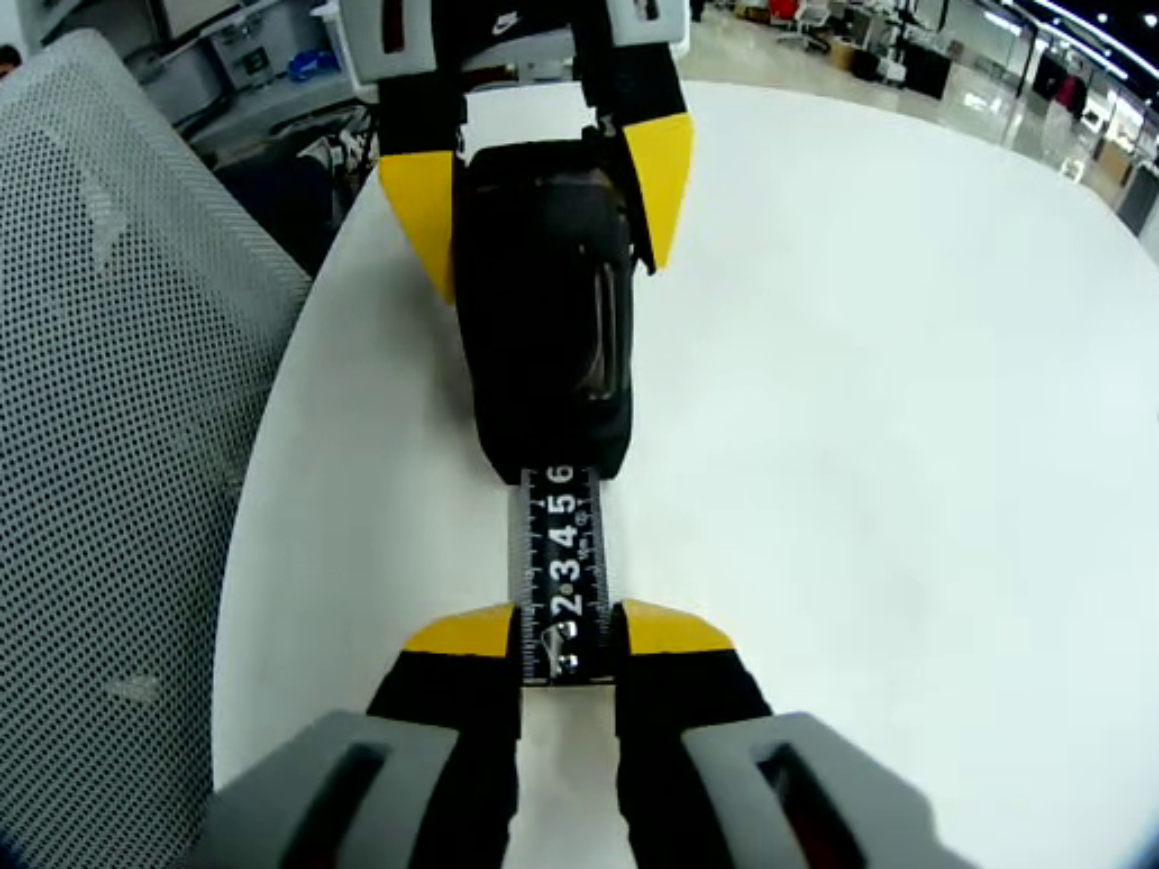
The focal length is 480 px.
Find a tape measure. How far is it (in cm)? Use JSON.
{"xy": [560, 566], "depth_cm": 11.9}
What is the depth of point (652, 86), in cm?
11.4
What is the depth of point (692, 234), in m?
0.23
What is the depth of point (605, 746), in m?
0.10
